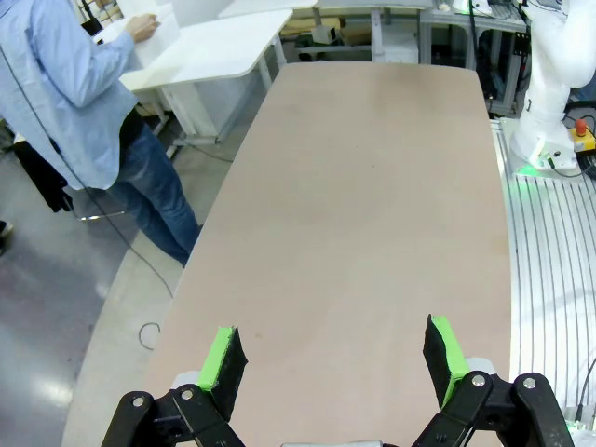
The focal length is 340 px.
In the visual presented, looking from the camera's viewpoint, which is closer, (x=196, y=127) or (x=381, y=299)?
(x=381, y=299)

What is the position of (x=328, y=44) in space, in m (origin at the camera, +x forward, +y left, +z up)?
(2.587, -0.251, 1.581)

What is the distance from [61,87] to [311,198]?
0.69 metres

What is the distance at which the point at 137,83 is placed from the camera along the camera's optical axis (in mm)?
1235

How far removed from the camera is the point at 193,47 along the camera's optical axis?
4.324ft

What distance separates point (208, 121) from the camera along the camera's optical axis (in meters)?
2.23

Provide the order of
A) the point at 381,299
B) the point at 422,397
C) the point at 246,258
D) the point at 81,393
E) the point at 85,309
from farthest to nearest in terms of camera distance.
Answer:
the point at 85,309, the point at 81,393, the point at 246,258, the point at 381,299, the point at 422,397

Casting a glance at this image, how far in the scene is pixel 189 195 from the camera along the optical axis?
2.11 meters

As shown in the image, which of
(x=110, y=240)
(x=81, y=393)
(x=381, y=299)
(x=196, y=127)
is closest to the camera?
(x=381, y=299)

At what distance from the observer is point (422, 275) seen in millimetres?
542

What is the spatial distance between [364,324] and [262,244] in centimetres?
24.7

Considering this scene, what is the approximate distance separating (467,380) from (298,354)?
45.3 cm

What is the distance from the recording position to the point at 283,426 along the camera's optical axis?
0.45 metres

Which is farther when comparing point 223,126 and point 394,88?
point 223,126

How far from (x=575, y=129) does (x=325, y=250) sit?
865 mm

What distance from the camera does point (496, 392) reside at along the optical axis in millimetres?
82

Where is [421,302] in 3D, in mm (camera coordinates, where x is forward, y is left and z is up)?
(516, -199, -119)

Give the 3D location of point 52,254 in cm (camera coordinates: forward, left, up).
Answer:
(210.1, 188.7, -19.6)

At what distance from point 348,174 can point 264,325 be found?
35.2 cm

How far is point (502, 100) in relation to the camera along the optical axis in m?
1.83

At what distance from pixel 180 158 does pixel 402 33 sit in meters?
1.77

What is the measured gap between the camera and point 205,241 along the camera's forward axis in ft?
2.20

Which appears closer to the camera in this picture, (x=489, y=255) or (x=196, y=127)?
(x=489, y=255)
